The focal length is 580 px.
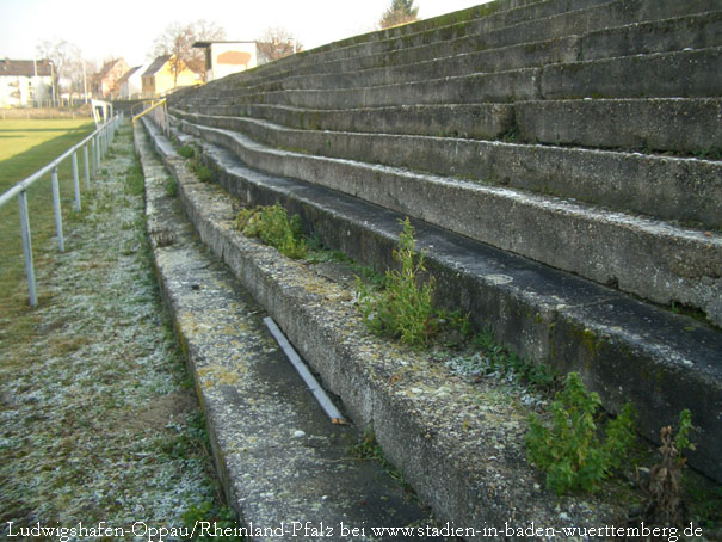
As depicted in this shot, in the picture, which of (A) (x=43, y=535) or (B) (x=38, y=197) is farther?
(B) (x=38, y=197)

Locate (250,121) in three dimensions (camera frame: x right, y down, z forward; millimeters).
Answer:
(-2049, -2766, 10727)

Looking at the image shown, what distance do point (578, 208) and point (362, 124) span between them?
3774 mm

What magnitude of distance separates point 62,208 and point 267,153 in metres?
5.04

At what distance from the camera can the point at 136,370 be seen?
164 inches

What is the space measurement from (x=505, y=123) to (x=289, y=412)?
2601 millimetres

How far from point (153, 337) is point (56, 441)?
158cm

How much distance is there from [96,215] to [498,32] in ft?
23.9

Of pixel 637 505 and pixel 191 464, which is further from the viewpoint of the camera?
pixel 191 464

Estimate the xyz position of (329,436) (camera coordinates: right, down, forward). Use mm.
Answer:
(-151, 803, 2822)

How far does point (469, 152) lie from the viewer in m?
4.19

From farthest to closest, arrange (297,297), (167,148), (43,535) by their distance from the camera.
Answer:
(167,148), (297,297), (43,535)

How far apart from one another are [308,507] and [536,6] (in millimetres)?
5386

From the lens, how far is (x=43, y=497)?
2.79 metres

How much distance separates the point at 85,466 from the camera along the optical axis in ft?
9.91

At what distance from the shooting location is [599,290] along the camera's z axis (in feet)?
8.57

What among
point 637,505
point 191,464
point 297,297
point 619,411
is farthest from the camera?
point 297,297

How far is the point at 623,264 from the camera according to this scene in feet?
8.38

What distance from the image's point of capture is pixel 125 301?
5.71m

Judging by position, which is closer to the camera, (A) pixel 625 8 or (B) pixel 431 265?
(B) pixel 431 265

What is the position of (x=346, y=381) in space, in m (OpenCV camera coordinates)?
(-0.07, 0.56, 2.94)

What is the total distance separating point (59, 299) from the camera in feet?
19.1

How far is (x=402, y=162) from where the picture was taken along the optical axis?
5062mm
